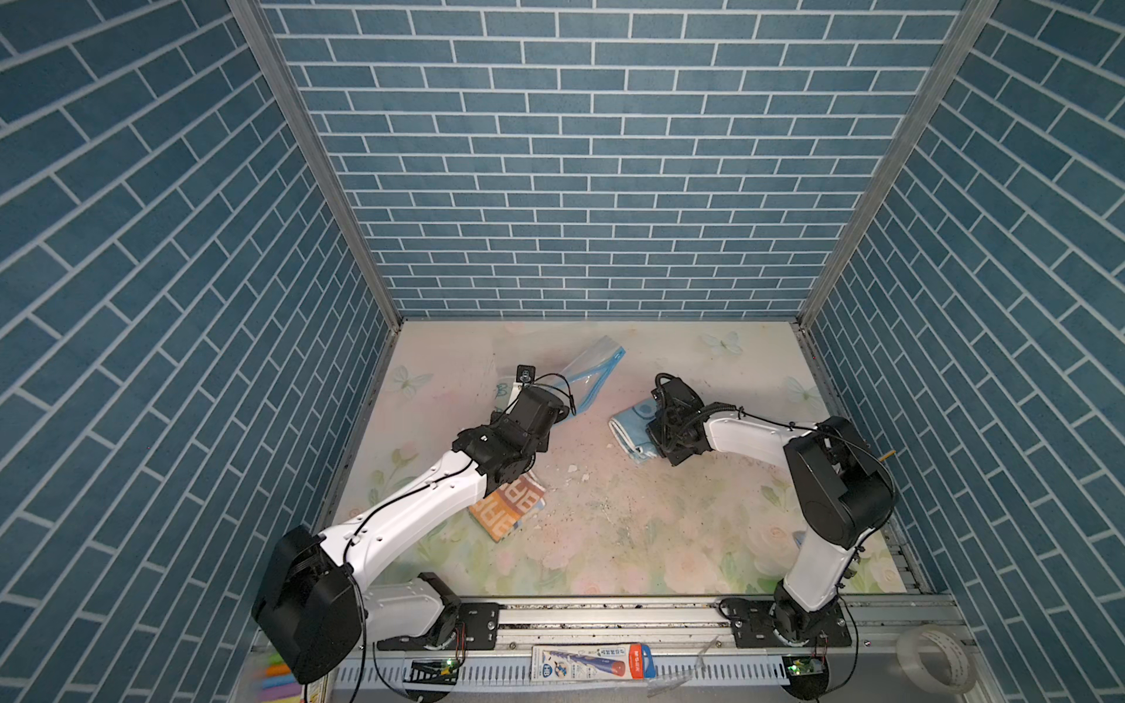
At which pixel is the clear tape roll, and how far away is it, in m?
(938, 658), 0.733 m
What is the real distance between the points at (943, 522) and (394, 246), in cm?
131.7
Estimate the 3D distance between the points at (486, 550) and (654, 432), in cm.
40.5
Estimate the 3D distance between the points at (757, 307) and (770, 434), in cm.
76.1
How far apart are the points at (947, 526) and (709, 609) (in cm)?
46.2
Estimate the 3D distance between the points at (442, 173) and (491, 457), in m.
0.68
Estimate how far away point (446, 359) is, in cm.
114.8
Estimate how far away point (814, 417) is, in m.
1.05
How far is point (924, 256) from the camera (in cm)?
84.2
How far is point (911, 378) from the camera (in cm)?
87.2
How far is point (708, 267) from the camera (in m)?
1.13
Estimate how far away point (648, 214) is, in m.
1.01
